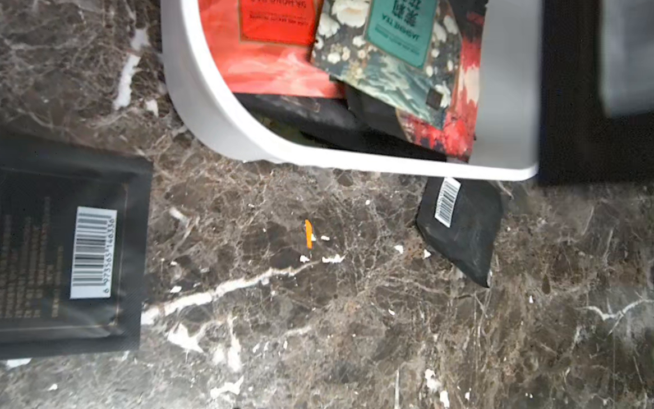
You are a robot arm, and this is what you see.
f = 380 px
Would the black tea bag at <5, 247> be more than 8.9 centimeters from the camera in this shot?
yes
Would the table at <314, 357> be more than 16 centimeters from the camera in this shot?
yes
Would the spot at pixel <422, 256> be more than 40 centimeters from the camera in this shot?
no
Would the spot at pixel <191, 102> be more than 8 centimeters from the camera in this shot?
yes
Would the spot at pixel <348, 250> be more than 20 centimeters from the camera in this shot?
yes
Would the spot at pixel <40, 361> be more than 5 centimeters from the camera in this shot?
yes
